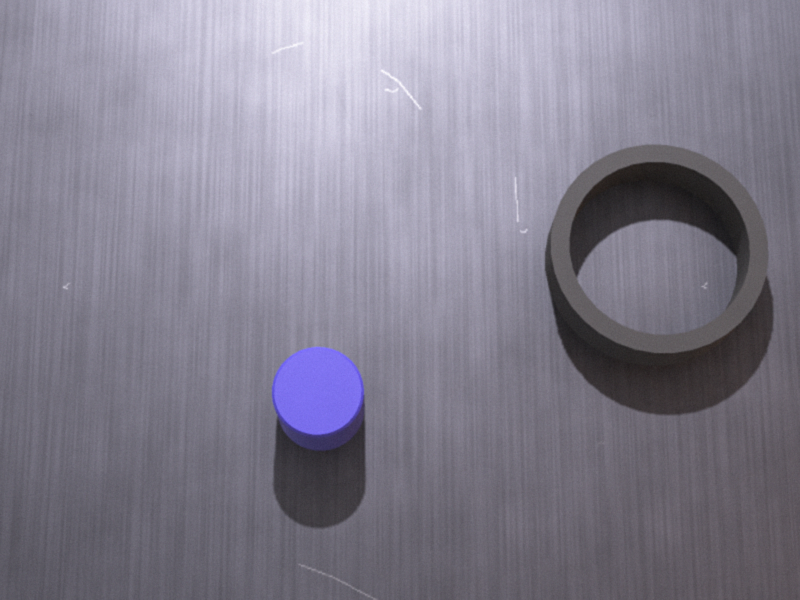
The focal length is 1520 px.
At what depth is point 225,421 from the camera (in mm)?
641

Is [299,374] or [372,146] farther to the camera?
[372,146]

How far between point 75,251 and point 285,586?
0.171 meters

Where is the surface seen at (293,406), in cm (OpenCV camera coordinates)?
(-4.3, 4.3, 60.8)

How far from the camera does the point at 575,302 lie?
0.632 meters

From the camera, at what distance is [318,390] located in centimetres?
61.0

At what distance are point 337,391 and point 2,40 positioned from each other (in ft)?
0.755

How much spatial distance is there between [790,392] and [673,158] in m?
0.111

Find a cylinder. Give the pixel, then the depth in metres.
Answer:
(319, 398), 0.609 metres

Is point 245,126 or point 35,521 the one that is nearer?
point 35,521

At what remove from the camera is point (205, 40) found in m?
0.686

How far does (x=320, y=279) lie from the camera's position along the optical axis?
2.159 feet

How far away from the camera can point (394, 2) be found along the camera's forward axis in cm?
69.2

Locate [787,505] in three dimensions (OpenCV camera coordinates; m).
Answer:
(0.162, 0.086, 0.635)

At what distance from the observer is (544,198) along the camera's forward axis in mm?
669

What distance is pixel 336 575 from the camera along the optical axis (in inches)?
24.62

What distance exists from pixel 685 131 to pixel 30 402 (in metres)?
0.309
